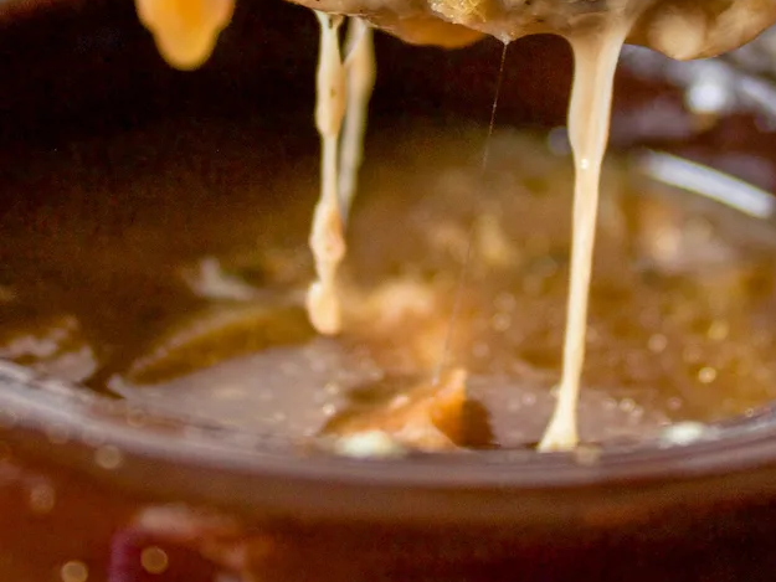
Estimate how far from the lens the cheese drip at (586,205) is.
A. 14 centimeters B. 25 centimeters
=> B
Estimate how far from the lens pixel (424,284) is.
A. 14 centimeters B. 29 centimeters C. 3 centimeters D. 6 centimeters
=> B
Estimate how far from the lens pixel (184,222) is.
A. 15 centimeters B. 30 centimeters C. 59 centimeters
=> B
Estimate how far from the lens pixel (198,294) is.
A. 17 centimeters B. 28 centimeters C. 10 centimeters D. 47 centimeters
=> B
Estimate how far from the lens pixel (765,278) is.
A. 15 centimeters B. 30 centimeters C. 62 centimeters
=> B
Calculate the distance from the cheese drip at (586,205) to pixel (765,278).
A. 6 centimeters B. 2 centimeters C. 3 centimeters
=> A
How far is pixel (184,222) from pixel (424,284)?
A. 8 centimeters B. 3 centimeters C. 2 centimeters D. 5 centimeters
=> B
